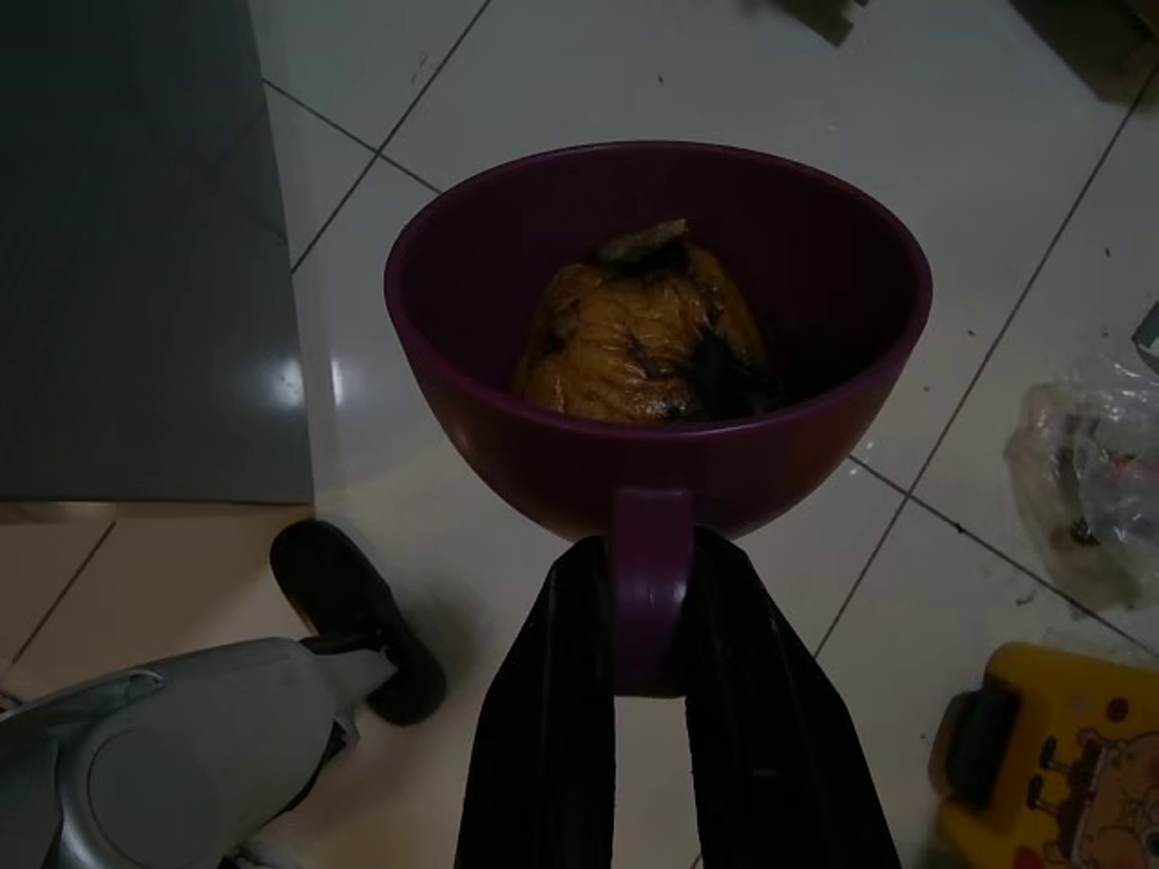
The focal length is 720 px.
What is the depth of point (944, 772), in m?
0.622
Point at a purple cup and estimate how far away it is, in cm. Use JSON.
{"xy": [823, 225], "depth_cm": 14.6}
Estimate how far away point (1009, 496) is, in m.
0.648
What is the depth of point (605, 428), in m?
0.090
